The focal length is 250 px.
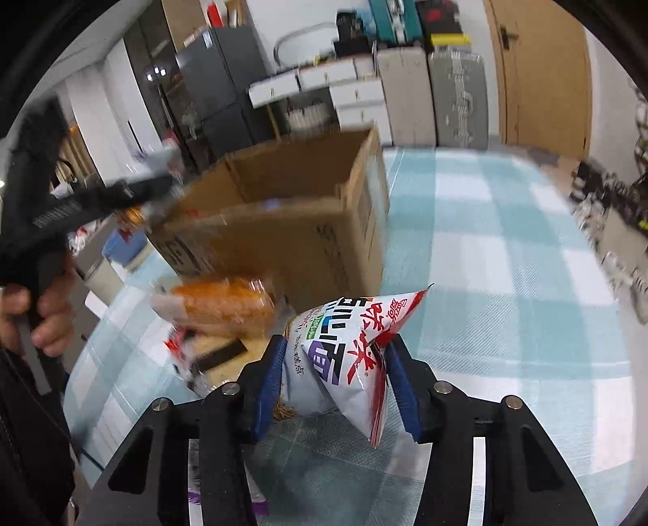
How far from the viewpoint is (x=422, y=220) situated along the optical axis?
0.948ft

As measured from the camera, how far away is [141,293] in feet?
1.12

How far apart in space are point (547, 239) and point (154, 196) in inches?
16.27

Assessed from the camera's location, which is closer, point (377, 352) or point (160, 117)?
point (377, 352)

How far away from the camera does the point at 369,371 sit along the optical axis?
0.10 meters

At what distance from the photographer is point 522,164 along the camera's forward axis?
0.35 metres

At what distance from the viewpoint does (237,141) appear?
2019 millimetres

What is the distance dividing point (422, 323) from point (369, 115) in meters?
2.00

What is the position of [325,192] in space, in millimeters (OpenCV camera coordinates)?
(-13, -113, 303)

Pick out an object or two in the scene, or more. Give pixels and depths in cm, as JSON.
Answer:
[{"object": "box", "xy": [291, 225], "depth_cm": 14.2}]

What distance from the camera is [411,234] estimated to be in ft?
0.90

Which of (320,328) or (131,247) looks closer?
(320,328)

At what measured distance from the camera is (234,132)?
1957 millimetres

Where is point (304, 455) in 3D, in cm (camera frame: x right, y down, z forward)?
(-2.2, 12.2, 14.2)

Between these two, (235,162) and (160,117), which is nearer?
(235,162)

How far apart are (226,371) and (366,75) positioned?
6.604ft

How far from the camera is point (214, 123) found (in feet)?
6.30

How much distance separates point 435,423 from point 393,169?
0.43 m
